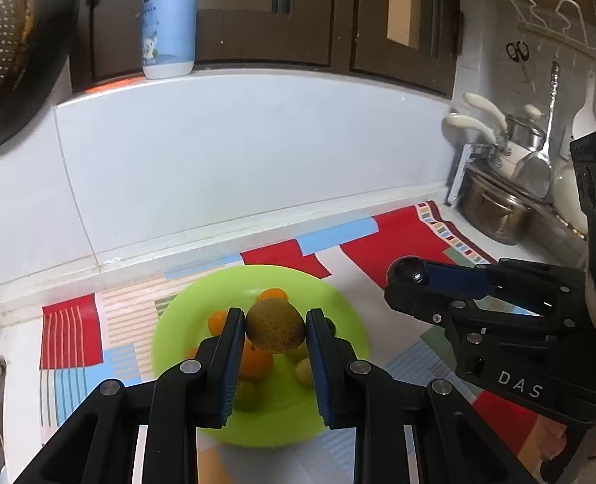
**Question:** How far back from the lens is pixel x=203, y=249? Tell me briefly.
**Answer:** That's 33.3 cm.

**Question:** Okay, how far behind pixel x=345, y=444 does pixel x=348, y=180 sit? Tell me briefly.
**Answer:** by 23.3 cm

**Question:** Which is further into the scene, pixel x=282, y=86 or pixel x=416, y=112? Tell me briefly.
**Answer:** The more distant is pixel x=416, y=112.

